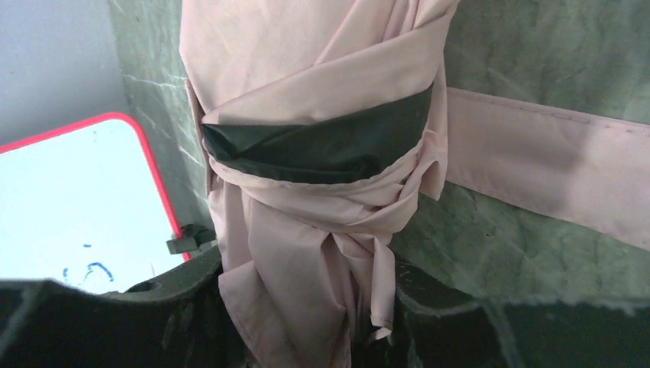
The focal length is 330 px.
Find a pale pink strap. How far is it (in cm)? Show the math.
Location: (556, 160)
Edge pixels: (540, 213), (560, 109)
Size in pixels = √((560 - 540)² + (213 - 109)²) = 106 px
Physical size ≈ 2.9 cm
Depth = focal length × physical size / size in pixels = 330 × 2.9 / 106 = 9.0 cm
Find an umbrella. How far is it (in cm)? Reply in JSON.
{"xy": [316, 88], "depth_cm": 6.8}
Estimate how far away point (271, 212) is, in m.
0.079
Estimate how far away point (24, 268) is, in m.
0.312
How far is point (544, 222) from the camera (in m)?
0.093
